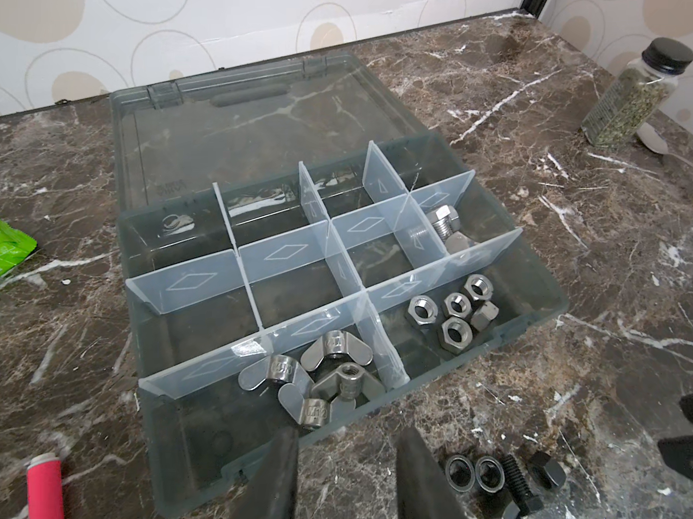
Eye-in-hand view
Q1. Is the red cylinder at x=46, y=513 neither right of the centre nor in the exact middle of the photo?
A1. yes

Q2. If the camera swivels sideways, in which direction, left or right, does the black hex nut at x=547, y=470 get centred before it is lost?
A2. right

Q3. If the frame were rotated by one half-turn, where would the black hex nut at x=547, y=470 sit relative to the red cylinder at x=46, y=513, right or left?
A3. left

